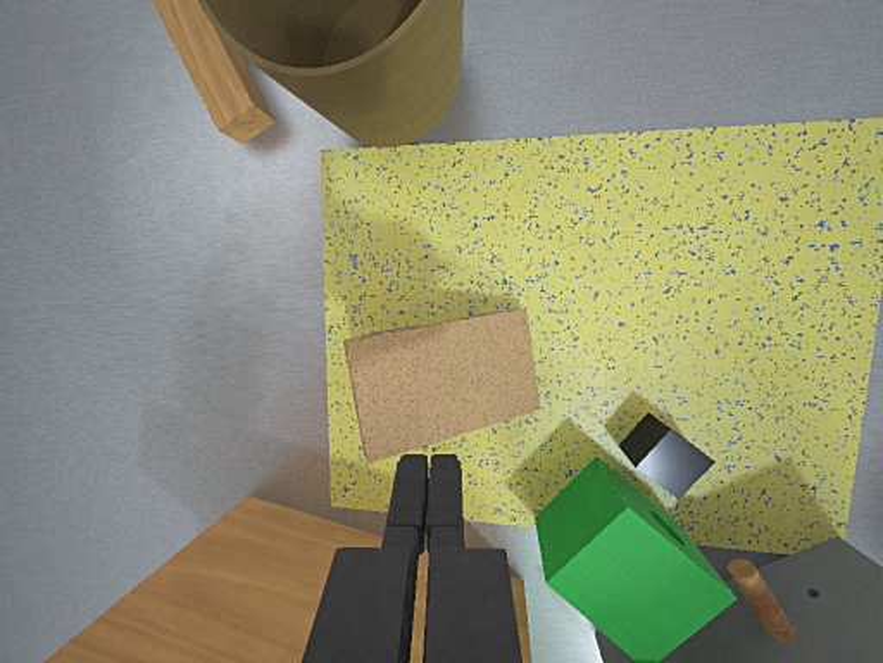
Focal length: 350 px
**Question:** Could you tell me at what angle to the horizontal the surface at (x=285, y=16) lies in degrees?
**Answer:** Approx. 84°.

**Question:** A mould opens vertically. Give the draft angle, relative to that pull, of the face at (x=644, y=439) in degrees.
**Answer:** Approx. 0°.

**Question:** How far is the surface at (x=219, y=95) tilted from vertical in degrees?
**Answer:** Approx. 90°.

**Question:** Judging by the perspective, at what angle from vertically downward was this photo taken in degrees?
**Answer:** Approx. 11°.

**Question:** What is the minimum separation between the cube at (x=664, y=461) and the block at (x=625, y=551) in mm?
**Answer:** Approx. 16 mm.

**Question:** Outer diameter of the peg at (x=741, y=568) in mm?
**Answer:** Approx. 15 mm.

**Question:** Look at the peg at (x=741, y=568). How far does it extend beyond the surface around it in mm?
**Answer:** Approx. 47 mm.

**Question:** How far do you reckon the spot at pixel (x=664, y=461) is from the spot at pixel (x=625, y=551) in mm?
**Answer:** Approx. 63 mm.

